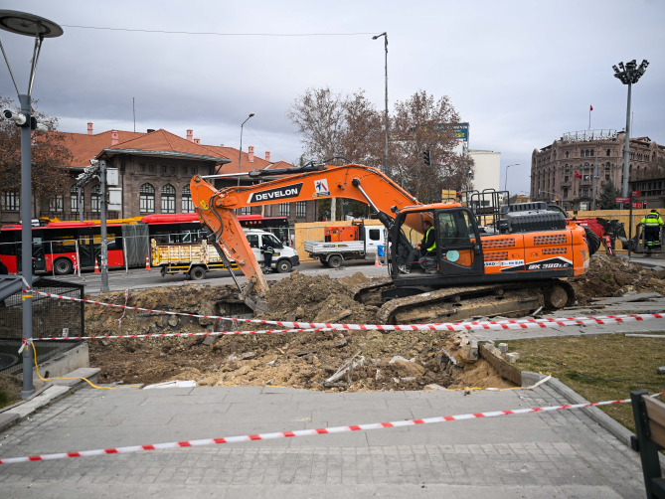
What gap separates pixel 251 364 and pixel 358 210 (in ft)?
180

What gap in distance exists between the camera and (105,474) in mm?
3818

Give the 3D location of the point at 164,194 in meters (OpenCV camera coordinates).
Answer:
(-17.73, -5.83, 46.03)

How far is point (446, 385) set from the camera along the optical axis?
6482 mm

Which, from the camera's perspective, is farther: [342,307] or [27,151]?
[342,307]

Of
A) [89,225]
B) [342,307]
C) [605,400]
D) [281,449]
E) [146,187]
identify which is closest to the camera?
[281,449]

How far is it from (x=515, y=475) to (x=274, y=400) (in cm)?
288

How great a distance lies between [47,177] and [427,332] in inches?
1087

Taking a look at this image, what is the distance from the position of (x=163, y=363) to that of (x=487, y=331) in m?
6.33

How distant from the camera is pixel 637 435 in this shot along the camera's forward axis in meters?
2.84

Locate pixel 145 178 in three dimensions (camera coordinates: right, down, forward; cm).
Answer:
(-1897, -722, 4426)

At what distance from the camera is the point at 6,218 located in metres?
40.3

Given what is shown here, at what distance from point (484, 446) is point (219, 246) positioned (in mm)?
8859

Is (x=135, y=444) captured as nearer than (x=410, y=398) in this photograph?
Yes

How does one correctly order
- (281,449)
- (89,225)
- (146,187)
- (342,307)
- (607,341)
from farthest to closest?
(146,187)
(89,225)
(342,307)
(607,341)
(281,449)

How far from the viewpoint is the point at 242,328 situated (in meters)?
11.3

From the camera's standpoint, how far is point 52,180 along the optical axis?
27481 mm

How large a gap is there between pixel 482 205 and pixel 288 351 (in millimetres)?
5938

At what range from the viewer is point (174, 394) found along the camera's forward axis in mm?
5826

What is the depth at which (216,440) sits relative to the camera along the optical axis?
362 centimetres

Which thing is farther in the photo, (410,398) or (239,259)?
(239,259)

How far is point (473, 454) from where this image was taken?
4.08m

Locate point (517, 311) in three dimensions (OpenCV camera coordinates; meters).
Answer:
(4.36, 1.47, 10.45)
